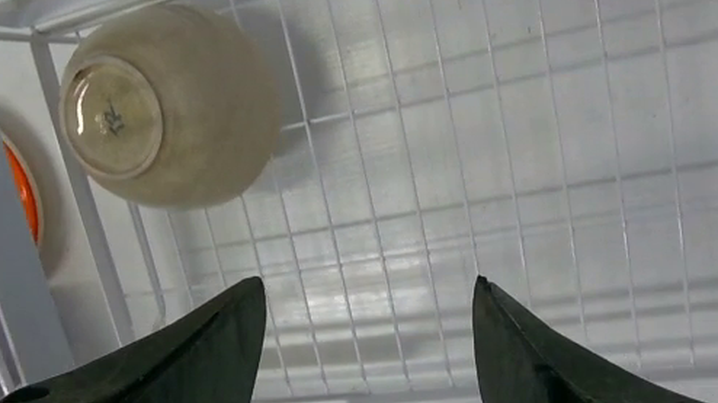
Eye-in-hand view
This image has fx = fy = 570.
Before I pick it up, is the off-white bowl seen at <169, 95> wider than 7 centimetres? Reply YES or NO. YES
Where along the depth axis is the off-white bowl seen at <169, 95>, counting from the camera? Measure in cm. 26.8 centimetres
